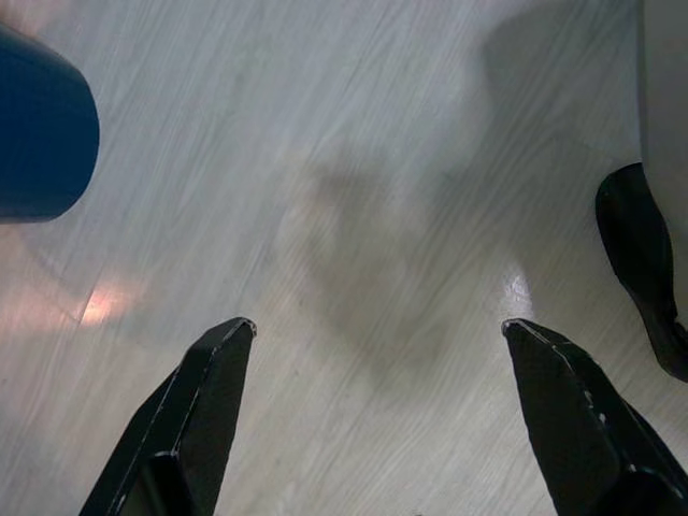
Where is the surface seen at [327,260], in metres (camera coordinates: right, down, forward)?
(-0.020, 0.003, 0.455)

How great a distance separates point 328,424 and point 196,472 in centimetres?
40.7

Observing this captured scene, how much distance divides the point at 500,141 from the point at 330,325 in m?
0.244

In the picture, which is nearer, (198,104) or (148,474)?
(148,474)

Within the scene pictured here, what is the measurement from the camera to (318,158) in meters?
0.454

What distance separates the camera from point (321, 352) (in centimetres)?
46.0

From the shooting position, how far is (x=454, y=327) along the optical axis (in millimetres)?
424

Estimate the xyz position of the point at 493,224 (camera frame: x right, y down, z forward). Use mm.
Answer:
(139, -32, 415)

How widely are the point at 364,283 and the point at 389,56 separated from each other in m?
0.225

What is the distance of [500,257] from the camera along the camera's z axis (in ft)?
1.358

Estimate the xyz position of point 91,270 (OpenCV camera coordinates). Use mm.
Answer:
(-315, 15, 544)

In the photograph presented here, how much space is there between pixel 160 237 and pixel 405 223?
0.931ft

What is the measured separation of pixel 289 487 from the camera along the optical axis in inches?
18.42

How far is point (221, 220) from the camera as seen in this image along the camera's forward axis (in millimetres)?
485

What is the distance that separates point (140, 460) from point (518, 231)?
0.397 meters

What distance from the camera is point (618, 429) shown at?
0.233 ft

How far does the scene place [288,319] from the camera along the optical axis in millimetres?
468

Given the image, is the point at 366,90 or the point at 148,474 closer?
the point at 148,474

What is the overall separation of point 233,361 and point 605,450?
72 millimetres

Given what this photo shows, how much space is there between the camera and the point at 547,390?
9.0 centimetres

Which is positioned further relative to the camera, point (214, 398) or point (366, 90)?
point (366, 90)
